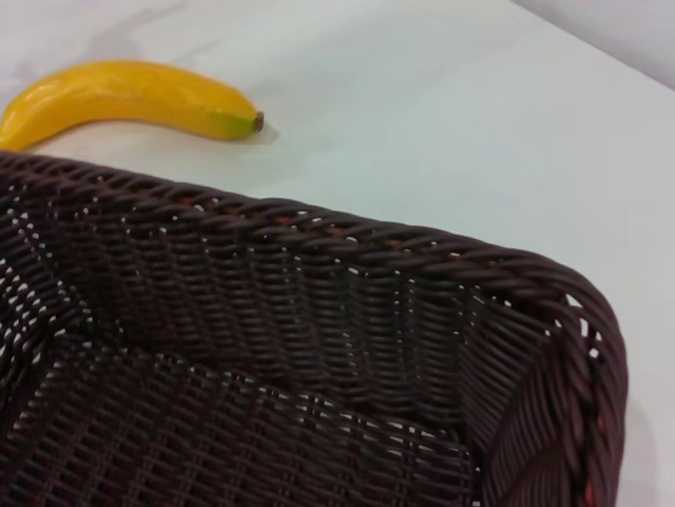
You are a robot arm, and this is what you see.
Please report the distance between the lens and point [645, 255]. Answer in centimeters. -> 36.1 centimeters
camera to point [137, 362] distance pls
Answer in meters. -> 0.335 meters
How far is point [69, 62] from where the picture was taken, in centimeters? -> 53.5 centimeters
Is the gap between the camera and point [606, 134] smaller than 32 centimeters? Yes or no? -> no
